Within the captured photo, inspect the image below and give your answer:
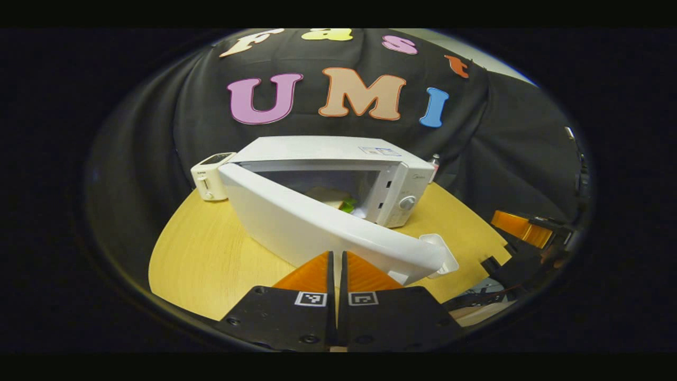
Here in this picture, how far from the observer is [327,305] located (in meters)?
0.064

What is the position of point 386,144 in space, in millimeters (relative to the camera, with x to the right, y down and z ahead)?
(131, -154, 435)

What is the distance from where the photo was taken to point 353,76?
1.690ft

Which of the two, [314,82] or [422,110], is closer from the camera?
[314,82]

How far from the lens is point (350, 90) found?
549 mm

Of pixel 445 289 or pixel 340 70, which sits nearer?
pixel 445 289

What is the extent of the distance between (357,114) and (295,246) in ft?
2.024

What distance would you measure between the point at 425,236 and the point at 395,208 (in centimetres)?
11.8

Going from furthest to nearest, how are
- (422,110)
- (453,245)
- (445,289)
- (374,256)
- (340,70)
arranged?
(422,110) → (340,70) → (453,245) → (445,289) → (374,256)

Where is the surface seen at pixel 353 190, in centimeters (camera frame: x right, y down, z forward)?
(4.2, -0.8, 48.2)

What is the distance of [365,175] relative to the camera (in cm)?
41.8

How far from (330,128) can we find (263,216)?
54.5cm

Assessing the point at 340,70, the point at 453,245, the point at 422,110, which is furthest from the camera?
the point at 422,110

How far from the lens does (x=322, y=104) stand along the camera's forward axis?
57.3cm

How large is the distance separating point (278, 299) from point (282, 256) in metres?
0.261

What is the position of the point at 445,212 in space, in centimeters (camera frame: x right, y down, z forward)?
(40.3, 8.5, 54.7)

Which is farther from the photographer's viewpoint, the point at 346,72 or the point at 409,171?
the point at 346,72

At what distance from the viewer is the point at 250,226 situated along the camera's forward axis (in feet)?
0.947

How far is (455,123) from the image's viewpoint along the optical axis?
2.004ft

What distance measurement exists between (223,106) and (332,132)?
488 millimetres

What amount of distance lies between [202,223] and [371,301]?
538 mm

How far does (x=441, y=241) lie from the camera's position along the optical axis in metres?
0.355

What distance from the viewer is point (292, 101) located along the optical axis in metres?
0.543
